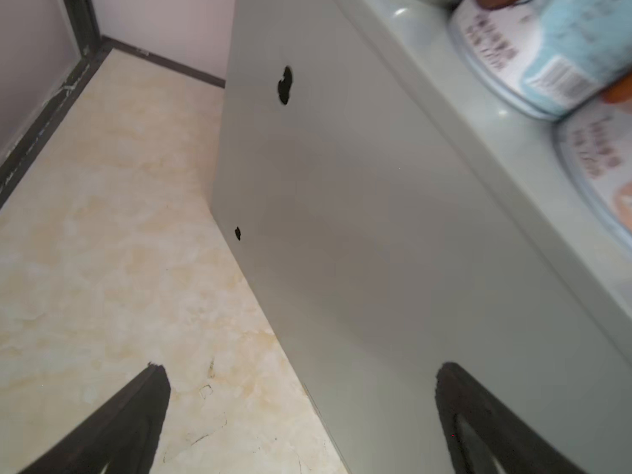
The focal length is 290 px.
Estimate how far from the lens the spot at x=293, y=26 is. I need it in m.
0.154 metres
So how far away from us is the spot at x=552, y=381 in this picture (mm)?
124 millimetres
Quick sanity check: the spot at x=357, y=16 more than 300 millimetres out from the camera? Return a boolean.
False
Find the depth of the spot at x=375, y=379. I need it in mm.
230 millimetres
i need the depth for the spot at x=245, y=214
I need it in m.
0.317 metres
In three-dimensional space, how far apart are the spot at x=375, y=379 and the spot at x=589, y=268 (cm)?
16.6 centimetres
